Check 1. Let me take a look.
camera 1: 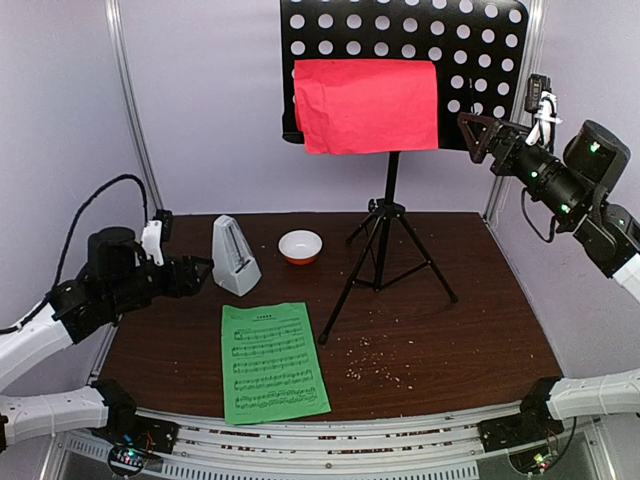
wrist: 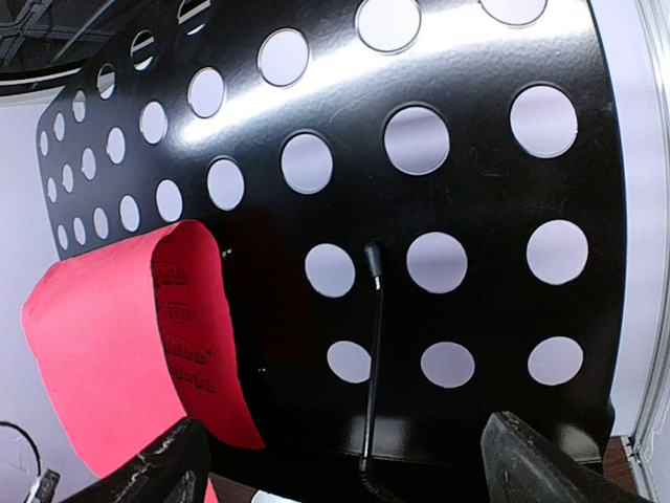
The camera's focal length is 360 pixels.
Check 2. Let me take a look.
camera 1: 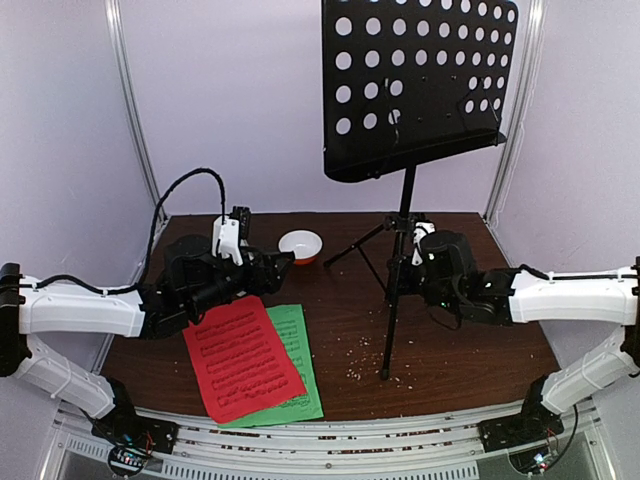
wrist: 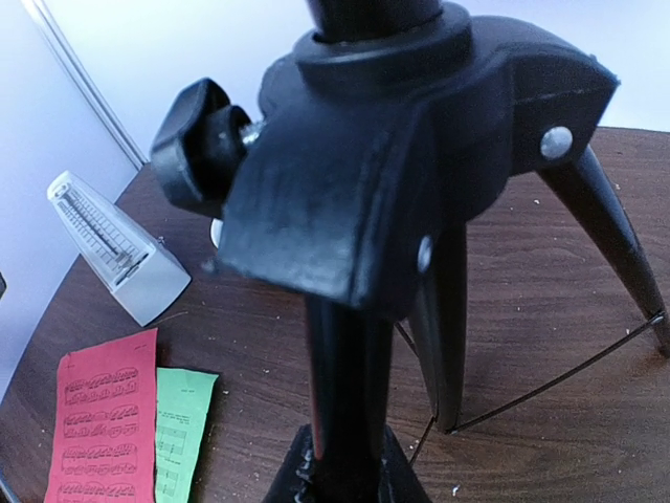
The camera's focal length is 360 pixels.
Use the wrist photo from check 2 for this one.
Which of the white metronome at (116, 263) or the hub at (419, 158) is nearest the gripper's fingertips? hub
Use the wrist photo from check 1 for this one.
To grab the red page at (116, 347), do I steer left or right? left
